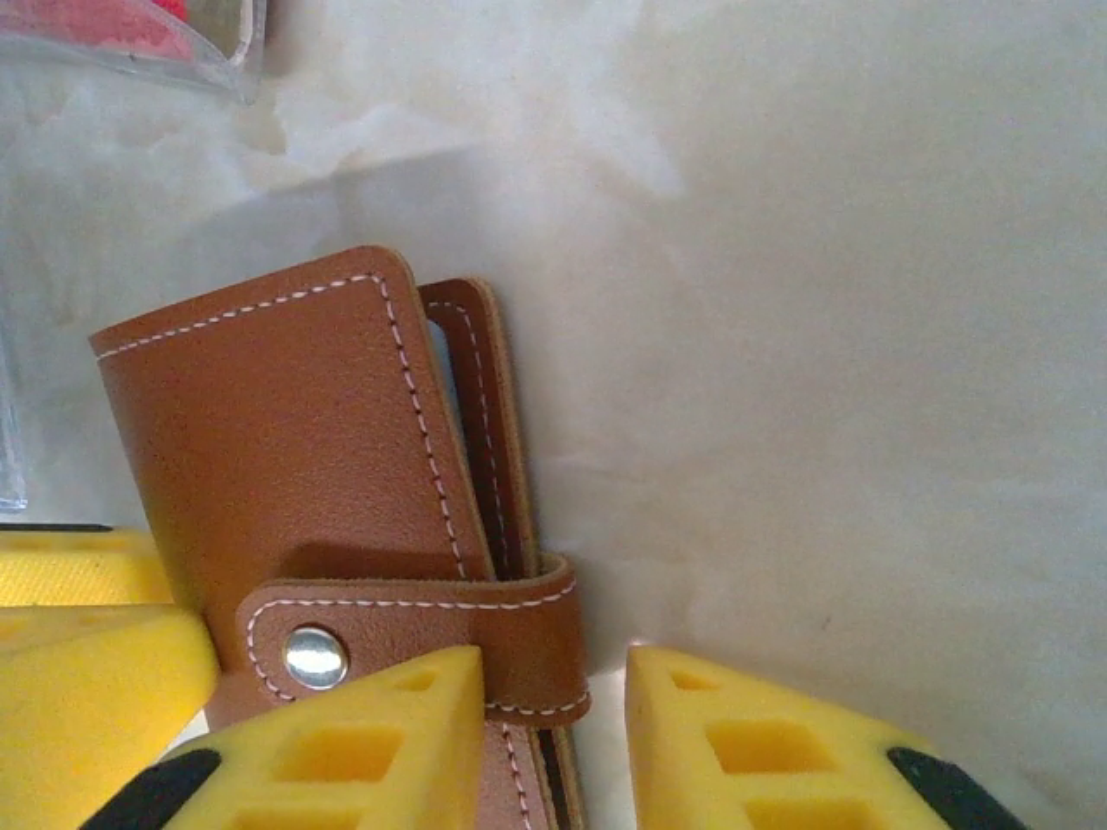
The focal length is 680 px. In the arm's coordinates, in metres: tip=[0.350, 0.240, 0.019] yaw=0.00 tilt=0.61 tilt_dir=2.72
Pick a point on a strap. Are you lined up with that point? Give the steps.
Strap: at (435, 612)
Going straight down, the gripper lands at: (558, 679)
Error right in the picture ≈ -0.013 m
Error up in the picture ≈ 0.011 m
Picture right, in the arm's axes = (cos(yaw), sin(yaw)) = (cos(0.00), sin(0.00)) = (1.000, 0.000)
Picture up, in the arm's axes = (-sin(yaw), cos(yaw)) = (0.000, 1.000)
Move = error right × picture right + error up × picture up = -0.013 × (1.000, 0.000) + 0.011 × (0.000, 1.000) = (-0.013, 0.011) m
Goal = tip + move = (0.350, 0.240) + (-0.013, 0.011) = (0.337, 0.251) m
Length of the move = √((-0.013)² + 0.011²) = 0.017 m
Lined up (within 0.02 m)? 0.017 < 0.02, so yes
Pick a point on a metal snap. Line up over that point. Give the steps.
Metal snap: at (313, 654)
Going straight down, the gripper lands at: (558, 679)
Error right in the picture ≈ -0.029 m
Error up in the picture ≈ 0.003 m
Picture right, in the arm's axes = (cos(yaw), sin(yaw)) = (cos(0.00), sin(0.00)) = (1.000, 0.000)
Picture up, in the arm's axes = (-sin(yaw), cos(yaw)) = (0.000, 1.000)
Move = error right × picture right + error up × picture up = -0.029 × (1.000, 0.000) + 0.003 × (0.000, 1.000) = (-0.029, 0.003) m
Goal = tip + move = (0.350, 0.240) + (-0.029, 0.003) = (0.321, 0.243) m
Length of the move = √((-0.029)² + 0.003²) = 0.029 m
Lined up before the move (within 0.02 m)? 0.029 ≥ 0.02, so no
